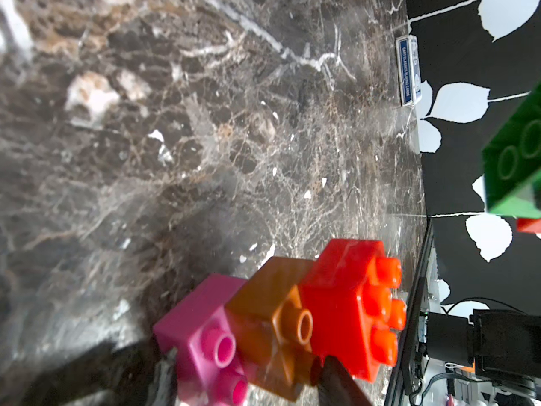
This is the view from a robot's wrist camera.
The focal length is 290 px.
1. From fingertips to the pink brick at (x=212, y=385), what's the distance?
0.011 metres
